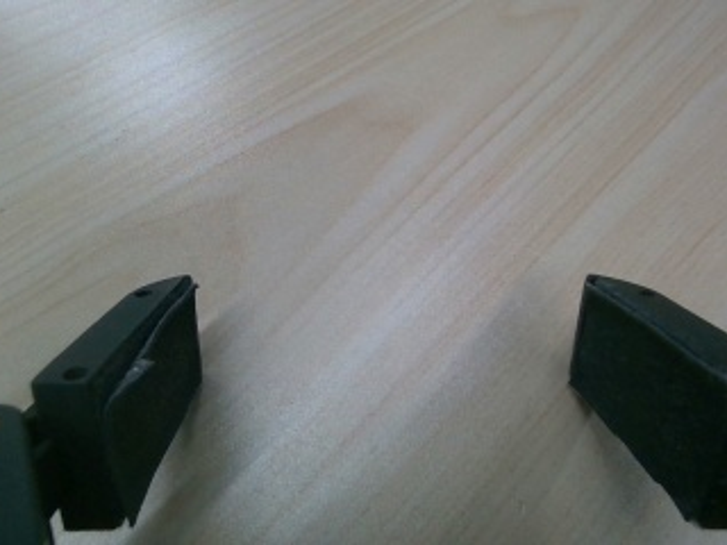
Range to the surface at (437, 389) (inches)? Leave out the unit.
4.4
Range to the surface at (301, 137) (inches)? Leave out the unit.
5.5
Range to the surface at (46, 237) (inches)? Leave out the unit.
4.8
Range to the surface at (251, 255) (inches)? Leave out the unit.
4.8
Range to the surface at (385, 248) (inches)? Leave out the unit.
4.9
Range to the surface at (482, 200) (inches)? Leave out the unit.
5.2
